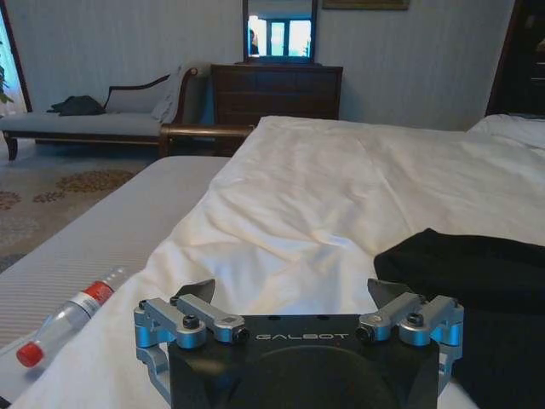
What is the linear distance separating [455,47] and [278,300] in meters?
3.63

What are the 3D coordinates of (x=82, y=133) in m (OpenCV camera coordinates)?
(-1.672, -0.664, 2.920)

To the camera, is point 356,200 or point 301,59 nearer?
point 356,200

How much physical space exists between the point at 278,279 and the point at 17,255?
172.2 centimetres

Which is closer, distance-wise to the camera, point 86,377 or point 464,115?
point 86,377

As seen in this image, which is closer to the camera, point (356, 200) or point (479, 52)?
point (356, 200)

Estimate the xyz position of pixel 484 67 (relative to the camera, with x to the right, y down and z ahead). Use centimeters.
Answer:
(202.9, -136.2, 320.3)

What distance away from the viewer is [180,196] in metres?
1.20

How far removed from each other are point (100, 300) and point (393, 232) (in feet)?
1.67

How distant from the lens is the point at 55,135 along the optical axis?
2.94m

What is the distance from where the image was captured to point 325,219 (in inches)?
23.59

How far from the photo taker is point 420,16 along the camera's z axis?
307.4cm

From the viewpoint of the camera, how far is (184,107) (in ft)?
9.34

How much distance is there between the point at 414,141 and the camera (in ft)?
3.96

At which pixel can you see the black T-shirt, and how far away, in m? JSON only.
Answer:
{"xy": [477, 272], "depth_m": 0.457}

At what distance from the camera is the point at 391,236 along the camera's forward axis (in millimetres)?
548

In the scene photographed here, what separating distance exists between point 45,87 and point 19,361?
383.9 cm

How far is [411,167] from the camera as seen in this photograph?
3.046 feet
